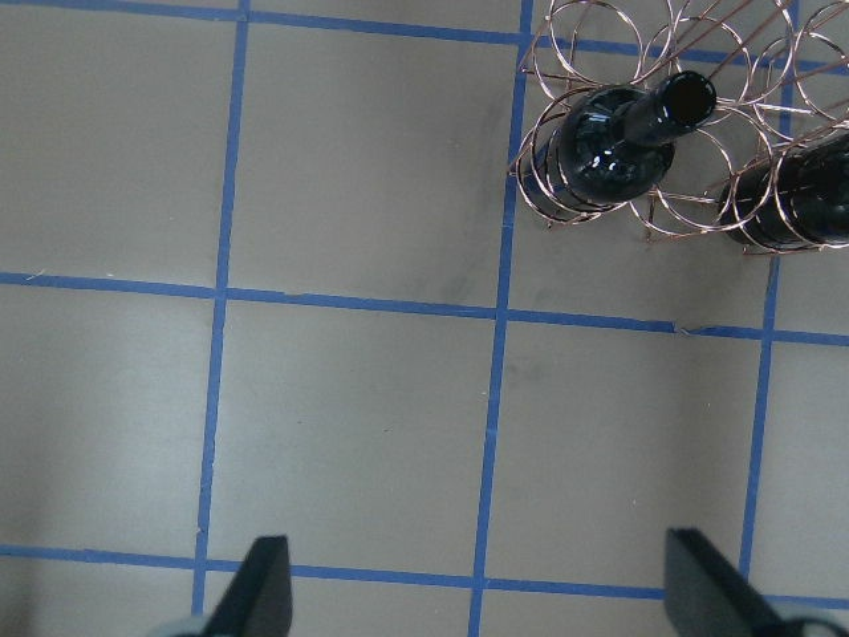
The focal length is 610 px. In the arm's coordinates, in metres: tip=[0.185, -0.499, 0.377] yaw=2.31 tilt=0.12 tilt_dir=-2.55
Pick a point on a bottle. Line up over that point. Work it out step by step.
Bottle: pixel (612, 149)
Going straight down, the gripper lands at: (435, 396)
Gap right in the picture ~ 0.099 m
Gap up in the picture ~ 0.159 m
Picture right, in the arm's axes = (cos(yaw), sin(yaw)) = (cos(2.31), sin(2.31)) = (-0.674, 0.739)
Picture up, in the arm's axes = (-sin(yaw), cos(yaw)) = (-0.739, -0.674)
Move = gap right * picture right + gap up * picture up = 0.099 * (-0.674, 0.739) + 0.159 * (-0.739, -0.674) = (-0.184, -0.034) m
New position = tip + move = (0.185, -0.499) + (-0.184, -0.034) = (0.001, -0.533) m
Length of the move = sqrt((-0.184)**2 + (-0.034)**2) = 0.187 m
Already lined up (within 0.02 m)? 0.187 >= 0.02, so no
